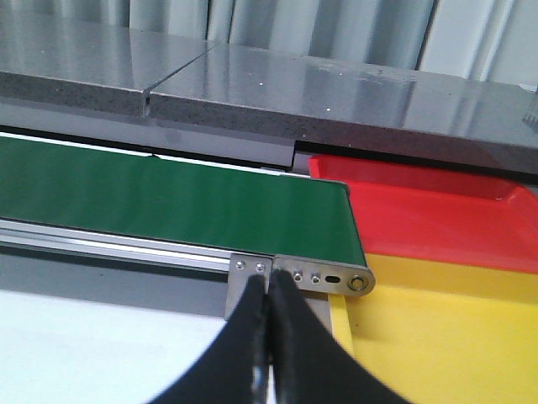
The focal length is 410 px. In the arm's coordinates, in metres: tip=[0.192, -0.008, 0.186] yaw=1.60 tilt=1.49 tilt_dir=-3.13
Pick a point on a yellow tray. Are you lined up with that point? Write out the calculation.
Yellow tray: at (445, 332)
Where the gripper would land if it went straight down: below the image
Error right in the image: about 0.172 m
Error up in the image: about 0.186 m
Image right, in the arm's axes = (cos(yaw), sin(yaw)) = (cos(1.60), sin(1.60)) = (-0.029, 1.000)
Image up, in the arm's axes = (-sin(yaw), cos(yaw)) = (-1.000, -0.029)
Move = error right * image right + error up * image up = 0.172 * (-0.029, 1.000) + 0.186 * (-1.000, -0.029) = (-0.191, 0.167) m
New position = tip + move = (0.192, -0.008) + (-0.191, 0.167) = (0.001, 0.159) m
Length of the move = sqrt((-0.191)^2 + 0.167^2) = 0.254 m
Lined up (within 0.02 m)? 0.254 >= 0.02, so no
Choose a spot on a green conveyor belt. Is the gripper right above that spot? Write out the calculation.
Green conveyor belt: at (71, 187)
Where the gripper would land if it went straight down: below the image
Error right in the image: about -0.171 m
Error up in the image: about 0.253 m
Image right, in the arm's axes = (cos(yaw), sin(yaw)) = (cos(1.60), sin(1.60)) = (-0.029, 1.000)
Image up, in the arm's axes = (-sin(yaw), cos(yaw)) = (-1.000, -0.029)
Move = error right * image right + error up * image up = -0.171 * (-0.029, 1.000) + 0.253 * (-1.000, -0.029) = (-0.248, -0.178) m
New position = tip + move = (0.192, -0.008) + (-0.248, -0.178) = (-0.056, -0.186) m
Length of the move = sqrt((-0.248)^2 + (-0.178)^2) = 0.305 m
Lined up (within 0.02 m)? 0.305 >= 0.02, so no
